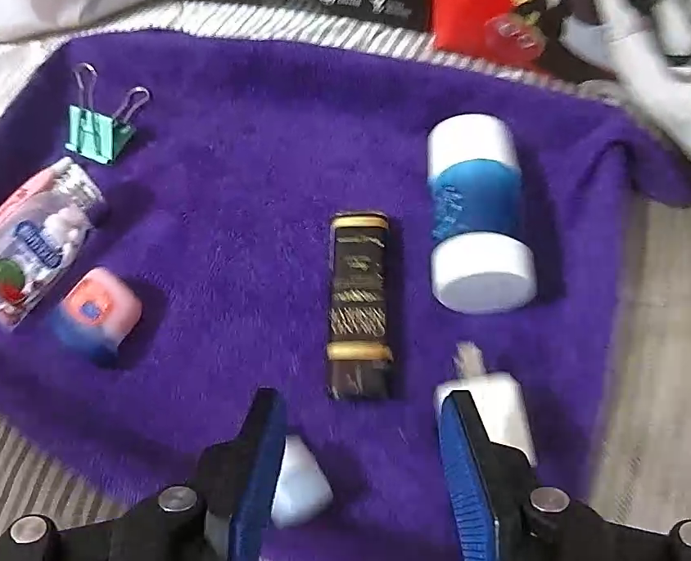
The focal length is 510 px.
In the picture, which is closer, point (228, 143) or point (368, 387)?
point (368, 387)

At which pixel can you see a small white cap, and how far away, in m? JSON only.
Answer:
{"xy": [302, 484], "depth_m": 0.149}

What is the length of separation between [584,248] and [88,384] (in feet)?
0.69

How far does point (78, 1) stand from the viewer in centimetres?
30.7

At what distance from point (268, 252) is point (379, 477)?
0.10 meters

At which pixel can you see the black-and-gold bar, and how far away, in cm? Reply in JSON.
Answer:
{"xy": [359, 304], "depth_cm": 18.8}

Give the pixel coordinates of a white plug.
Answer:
(489,402)

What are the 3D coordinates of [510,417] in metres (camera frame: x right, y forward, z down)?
(0.051, 0.147, 0.043)

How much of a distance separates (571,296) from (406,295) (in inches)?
2.59

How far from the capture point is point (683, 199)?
0.676 ft

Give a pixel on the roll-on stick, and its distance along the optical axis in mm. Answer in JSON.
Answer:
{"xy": [476, 218], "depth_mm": 173}

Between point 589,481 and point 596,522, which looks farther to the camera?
point 589,481

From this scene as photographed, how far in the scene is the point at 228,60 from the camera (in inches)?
9.57

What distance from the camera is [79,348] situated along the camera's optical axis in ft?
0.61

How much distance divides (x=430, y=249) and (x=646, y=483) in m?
0.13

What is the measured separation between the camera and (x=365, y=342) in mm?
180

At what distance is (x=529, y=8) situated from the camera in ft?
0.71

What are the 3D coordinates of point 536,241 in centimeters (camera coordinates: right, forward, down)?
(8.1, 20.3, -1.6)

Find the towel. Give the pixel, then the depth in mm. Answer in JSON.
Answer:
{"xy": [231, 128], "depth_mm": 252}

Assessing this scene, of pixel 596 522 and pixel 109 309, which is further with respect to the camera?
pixel 109 309

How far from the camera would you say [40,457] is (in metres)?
0.18

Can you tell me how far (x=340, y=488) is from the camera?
0.545 feet
